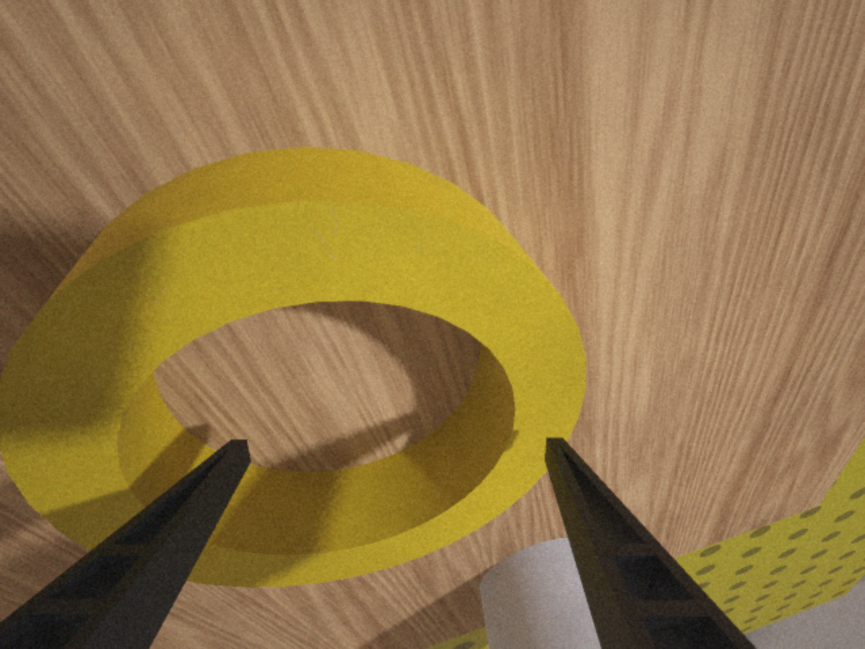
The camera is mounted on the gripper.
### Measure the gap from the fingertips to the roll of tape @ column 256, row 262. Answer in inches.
2 in.

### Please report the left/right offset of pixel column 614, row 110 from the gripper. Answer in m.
Right by 0.04 m.

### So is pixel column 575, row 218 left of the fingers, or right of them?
Right.

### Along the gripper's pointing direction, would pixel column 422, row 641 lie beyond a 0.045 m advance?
Yes.

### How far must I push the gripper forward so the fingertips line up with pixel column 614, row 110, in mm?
17 mm.

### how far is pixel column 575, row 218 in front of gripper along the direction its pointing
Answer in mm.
22 mm.

